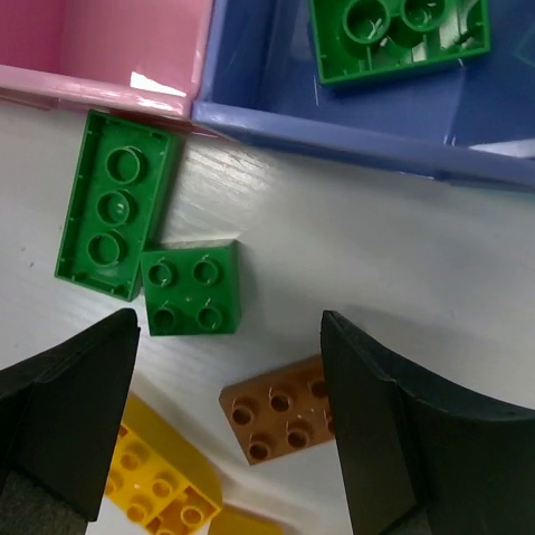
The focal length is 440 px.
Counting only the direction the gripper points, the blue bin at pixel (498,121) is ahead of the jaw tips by 0.021 m.
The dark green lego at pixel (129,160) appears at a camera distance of 0.159 m.
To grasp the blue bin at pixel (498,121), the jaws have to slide right.
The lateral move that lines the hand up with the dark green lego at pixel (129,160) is 0.036 m to the left.
